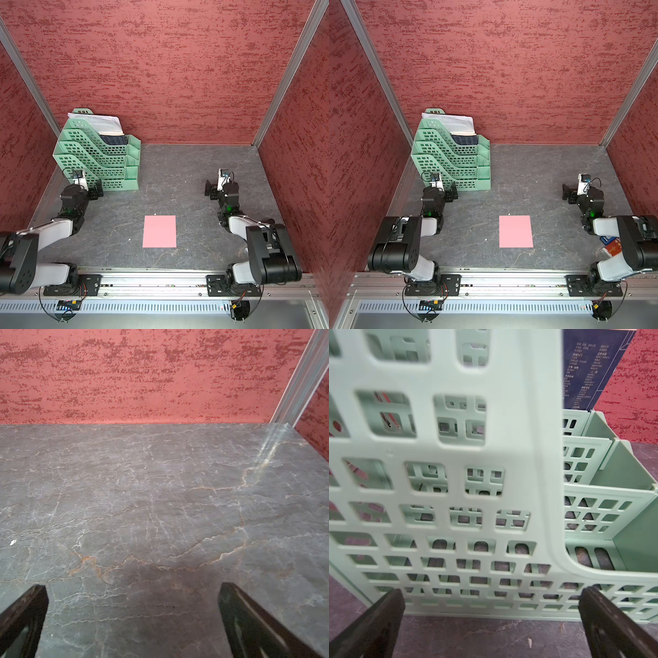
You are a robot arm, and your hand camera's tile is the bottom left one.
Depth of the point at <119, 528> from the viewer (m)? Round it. 0.22 meters
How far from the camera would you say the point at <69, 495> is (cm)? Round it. 25 centimeters
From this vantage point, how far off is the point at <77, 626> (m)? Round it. 0.15 meters
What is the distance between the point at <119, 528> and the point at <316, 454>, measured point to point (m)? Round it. 0.35 meters
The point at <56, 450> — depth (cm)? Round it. 32 centimeters
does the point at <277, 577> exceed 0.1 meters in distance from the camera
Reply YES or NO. YES
